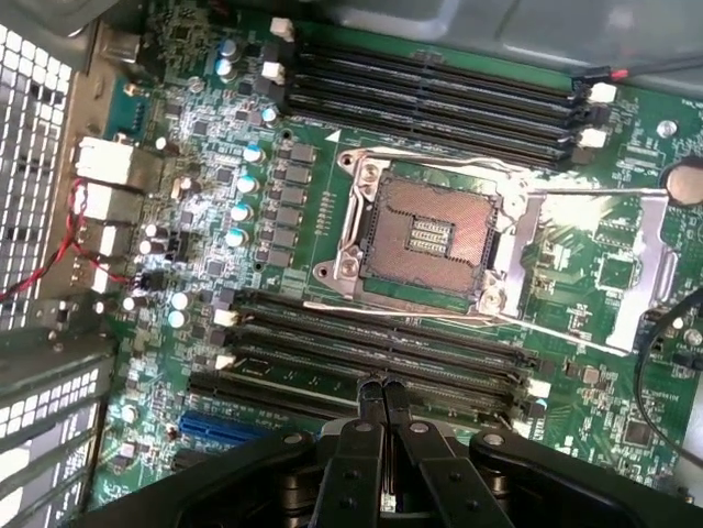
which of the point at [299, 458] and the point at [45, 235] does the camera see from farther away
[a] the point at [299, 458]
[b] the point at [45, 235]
b
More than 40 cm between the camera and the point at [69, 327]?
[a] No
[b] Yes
a
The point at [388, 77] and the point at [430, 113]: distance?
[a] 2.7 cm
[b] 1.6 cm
a
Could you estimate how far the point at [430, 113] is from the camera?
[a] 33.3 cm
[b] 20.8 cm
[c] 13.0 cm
b
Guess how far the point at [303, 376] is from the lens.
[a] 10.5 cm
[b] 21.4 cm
b
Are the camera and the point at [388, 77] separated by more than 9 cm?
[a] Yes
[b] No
a
